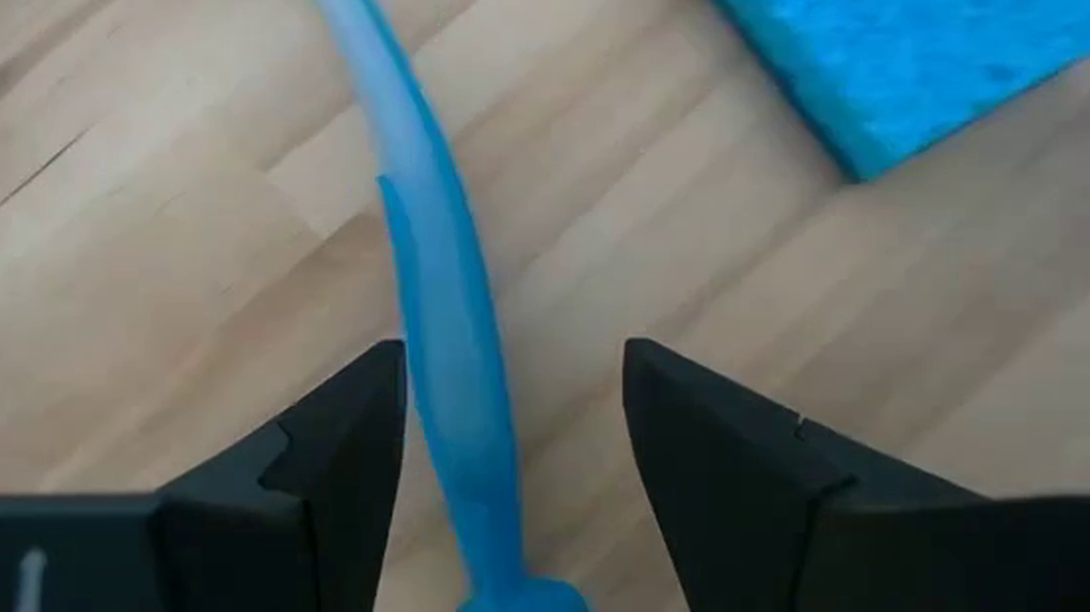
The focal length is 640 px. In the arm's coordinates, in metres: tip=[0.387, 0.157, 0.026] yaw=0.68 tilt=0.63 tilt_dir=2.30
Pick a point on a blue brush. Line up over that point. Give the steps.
Blue brush: pixel (444, 294)
Spot straight below the gripper: (516, 382)
Offset right in the picture ≈ -0.014 m
Offset up in the picture ≈ 0.016 m
Picture right, in the arm's axes = (cos(yaw), sin(yaw)) = (cos(0.68), sin(0.68)) = (0.778, 0.629)
Picture up, in the arm's axes = (-sin(yaw), cos(yaw)) = (-0.629, 0.778)
Move = offset right × picture right + offset up × picture up = -0.014 × (0.778, 0.629) + 0.016 × (-0.629, 0.778) = (-0.021, 0.004) m
Goal = tip + move = (0.387, 0.157) + (-0.021, 0.004) = (0.366, 0.161) m
Distance to move = √((-0.021)² + 0.004²) = 0.021 m
Lined up before the move (within 0.02 m)? 0.021 ≥ 0.02, so no
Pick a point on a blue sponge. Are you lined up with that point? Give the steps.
Blue sponge: pixel (906, 0)
Spot straight below the gripper: (516, 382)
Offset right in the picture ≈ 0.087 m
Offset up in the picture ≈ 0.082 m
Picture right, in the arm's axes = (cos(yaw), sin(yaw)) = (cos(0.68), sin(0.68)) = (0.778, 0.629)
Picture up, in the arm's axes = (-sin(yaw), cos(yaw)) = (-0.629, 0.778)
Move = offset right × picture right + offset up × picture up = 0.087 × (0.778, 0.629) + 0.082 × (-0.629, 0.778) = (0.016, 0.119) m
Goal = tip + move = (0.387, 0.157) + (0.016, 0.119) = (0.403, 0.276) m
Distance to move = √(0.016² + 0.119²) = 0.120 m
Lined up (within 0.02 m)? 0.120 ≥ 0.02, so no
